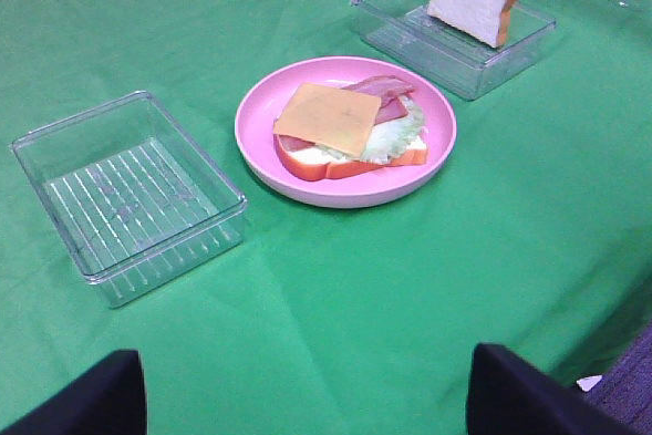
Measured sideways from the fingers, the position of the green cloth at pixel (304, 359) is 0.004 m to the right.
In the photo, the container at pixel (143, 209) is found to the left of the gripper.
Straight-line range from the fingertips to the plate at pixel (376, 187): 0.389 m.
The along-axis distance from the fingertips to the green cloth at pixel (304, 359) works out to 0.237 m.
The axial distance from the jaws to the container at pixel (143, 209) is 0.372 m.
